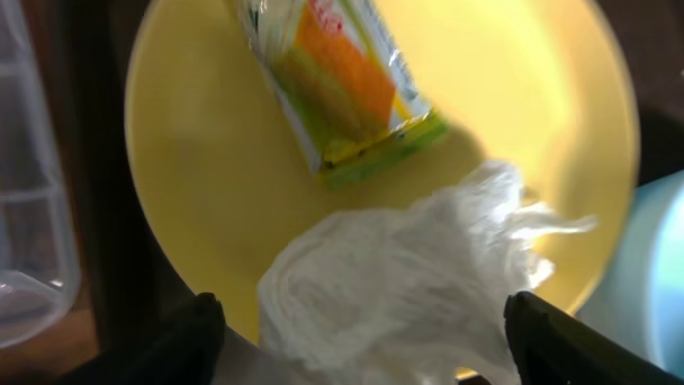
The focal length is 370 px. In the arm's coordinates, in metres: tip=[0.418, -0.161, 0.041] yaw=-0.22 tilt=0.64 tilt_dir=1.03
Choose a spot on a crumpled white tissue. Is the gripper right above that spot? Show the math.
Crumpled white tissue: pixel (394, 289)
Where the gripper would land: (359, 312)
Error right in the image ≈ 0.008 m
Error up in the image ≈ 0.006 m
Image right, in the arm's axes = (cos(yaw), sin(yaw)) = (cos(-0.22), sin(-0.22)) = (0.976, -0.218)
Image up, in the arm's axes = (-sin(yaw), cos(yaw)) = (0.218, 0.976)
Move = error right × image right + error up × image up = 0.008 × (0.976, -0.218) + 0.006 × (0.218, 0.976) = (0.009, 0.004) m
Goal = tip + move = (0.418, -0.161) + (0.009, 0.004) = (0.427, -0.157) m
Distance to move = √(0.009² + 0.004²) = 0.010 m
Lined up (within 0.02 m)? 0.010 < 0.02, so yes
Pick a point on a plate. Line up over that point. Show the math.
Plate: pixel (215, 194)
Where the gripper would land: (359, 312)
Error right in the image ≈ -0.045 m
Error up in the image ≈ 0.034 m
Image right, in the arm's axes = (cos(yaw), sin(yaw)) = (cos(-0.22), sin(-0.22)) = (0.976, -0.218)
Image up, in the arm's axes = (-sin(yaw), cos(yaw)) = (0.218, 0.976)
Move = error right × image right + error up × image up = -0.045 × (0.976, -0.218) + 0.034 × (0.218, 0.976) = (-0.037, 0.043) m
Goal = tip + move = (0.418, -0.161) + (-0.037, 0.043) = (0.381, -0.118) m
Distance to move = √((-0.037)² + 0.043²) = 0.057 m
Lined up already (within 0.02 m)? 0.057 ≥ 0.02, so no
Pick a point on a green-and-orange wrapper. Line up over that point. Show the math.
Green-and-orange wrapper: pixel (339, 74)
Where the gripper would land: (359, 312)
Error right in the image ≈ -0.003 m
Error up in the image ≈ 0.075 m
Image right, in the arm's axes = (cos(yaw), sin(yaw)) = (cos(-0.22), sin(-0.22)) = (0.976, -0.218)
Image up, in the arm's axes = (-sin(yaw), cos(yaw)) = (0.218, 0.976)
Move = error right × image right + error up × image up = -0.003 × (0.976, -0.218) + 0.075 × (0.218, 0.976) = (0.013, 0.074) m
Goal = tip + move = (0.418, -0.161) + (0.013, 0.074) = (0.431, -0.087) m
Distance to move = √(0.013² + 0.074²) = 0.075 m
Lined up already (within 0.02 m)? 0.075 ≥ 0.02, so no
